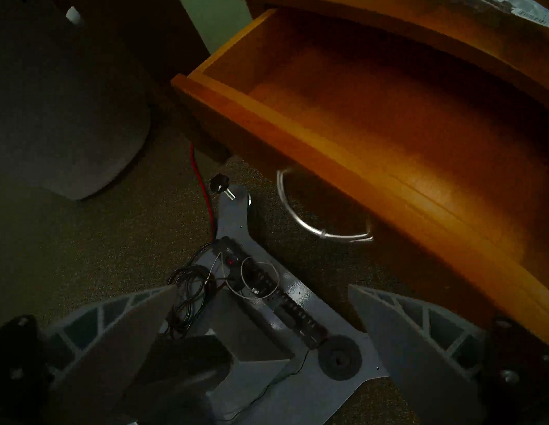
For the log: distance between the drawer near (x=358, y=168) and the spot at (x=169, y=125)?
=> Roughly 47.8 inches.
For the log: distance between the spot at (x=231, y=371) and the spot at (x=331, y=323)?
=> Roughly 10.1 inches.
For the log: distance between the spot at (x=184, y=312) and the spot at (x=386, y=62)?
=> Roughly 28.8 inches.
